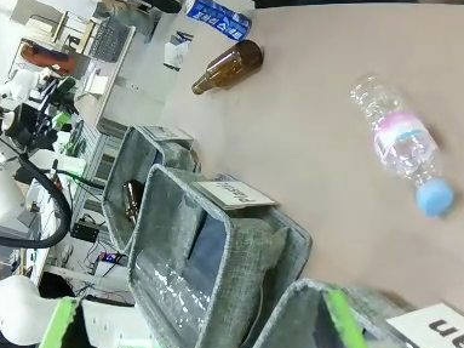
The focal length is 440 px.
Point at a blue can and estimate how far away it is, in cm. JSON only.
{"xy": [234, 24], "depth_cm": 80.2}
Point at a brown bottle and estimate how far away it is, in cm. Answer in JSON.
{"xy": [232, 67], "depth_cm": 74.8}
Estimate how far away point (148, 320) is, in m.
0.634
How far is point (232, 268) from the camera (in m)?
0.462
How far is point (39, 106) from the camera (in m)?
0.860
